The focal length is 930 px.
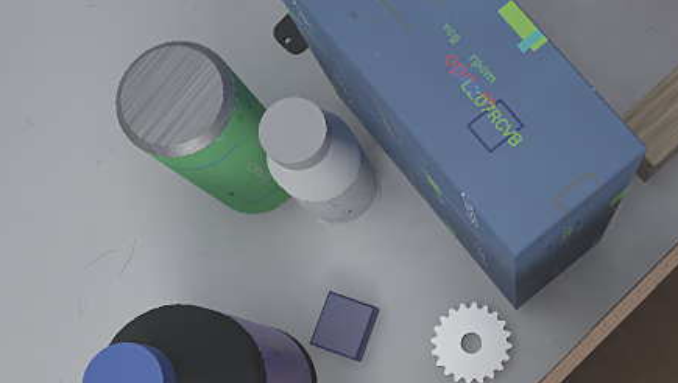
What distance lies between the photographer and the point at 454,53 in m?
0.33

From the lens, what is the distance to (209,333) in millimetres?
388

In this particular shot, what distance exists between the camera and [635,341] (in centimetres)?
47.8

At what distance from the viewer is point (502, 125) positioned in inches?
12.59

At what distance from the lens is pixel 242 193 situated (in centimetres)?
48.5

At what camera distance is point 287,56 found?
553mm
